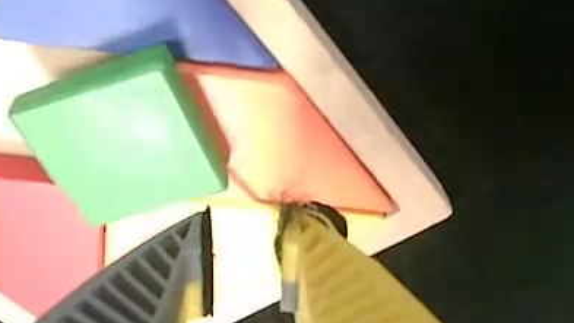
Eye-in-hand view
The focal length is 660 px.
<question>How wide does the green square measure?</question>
<answer>~3.5 cm</answer>
<question>depth from camera for the green square</question>
<answer>~13.5 cm</answer>
